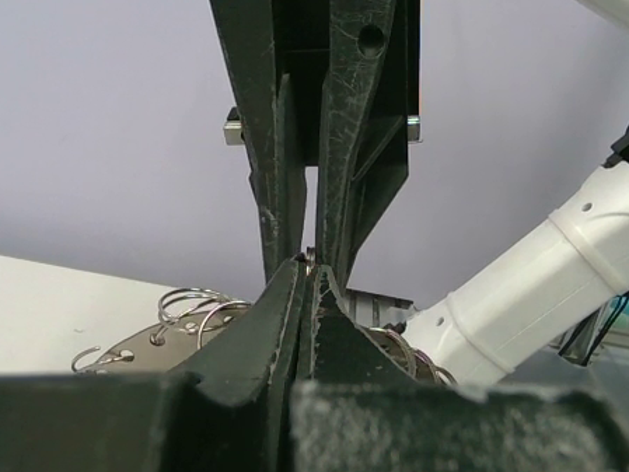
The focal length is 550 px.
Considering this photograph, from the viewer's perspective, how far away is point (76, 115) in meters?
0.647

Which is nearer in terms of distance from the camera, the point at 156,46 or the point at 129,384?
the point at 129,384

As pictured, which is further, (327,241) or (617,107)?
(617,107)

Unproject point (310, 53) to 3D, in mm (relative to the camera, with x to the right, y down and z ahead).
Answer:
(-1, -61, 182)

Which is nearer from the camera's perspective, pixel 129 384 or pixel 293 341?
pixel 129 384

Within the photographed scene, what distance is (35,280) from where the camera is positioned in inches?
25.32

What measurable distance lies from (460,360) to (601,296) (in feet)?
0.313

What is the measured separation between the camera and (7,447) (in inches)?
1.27

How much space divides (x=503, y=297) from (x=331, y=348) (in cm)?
28.1

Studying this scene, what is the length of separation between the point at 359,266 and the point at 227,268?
170mm

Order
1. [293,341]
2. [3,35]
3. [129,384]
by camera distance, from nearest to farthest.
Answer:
[129,384]
[293,341]
[3,35]

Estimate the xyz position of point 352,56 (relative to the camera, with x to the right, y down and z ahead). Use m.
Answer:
(0.011, -0.053, 0.161)

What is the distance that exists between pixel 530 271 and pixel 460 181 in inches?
12.48

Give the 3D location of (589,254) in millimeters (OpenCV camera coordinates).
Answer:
(163, 11, 322)

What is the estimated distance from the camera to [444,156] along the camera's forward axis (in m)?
0.630

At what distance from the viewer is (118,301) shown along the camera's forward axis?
634 millimetres

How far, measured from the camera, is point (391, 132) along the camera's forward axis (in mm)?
194

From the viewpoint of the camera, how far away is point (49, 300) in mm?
617

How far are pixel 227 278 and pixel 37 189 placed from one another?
26.3 cm

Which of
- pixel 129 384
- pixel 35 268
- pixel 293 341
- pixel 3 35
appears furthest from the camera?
pixel 35 268

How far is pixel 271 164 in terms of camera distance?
0.164 meters

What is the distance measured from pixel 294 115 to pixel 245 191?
1.648 feet

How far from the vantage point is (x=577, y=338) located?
2.201 feet
